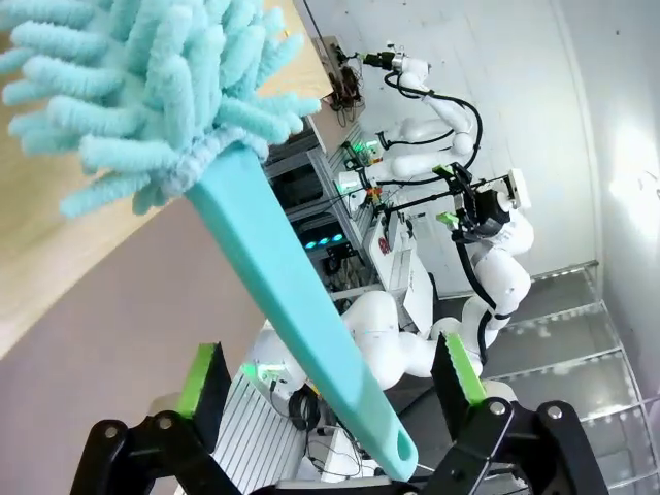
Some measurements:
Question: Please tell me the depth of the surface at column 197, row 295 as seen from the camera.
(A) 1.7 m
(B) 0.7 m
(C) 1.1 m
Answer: B

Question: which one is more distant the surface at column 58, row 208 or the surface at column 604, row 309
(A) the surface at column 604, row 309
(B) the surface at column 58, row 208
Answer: A

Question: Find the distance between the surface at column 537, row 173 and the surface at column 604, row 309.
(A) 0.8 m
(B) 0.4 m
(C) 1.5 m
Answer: C

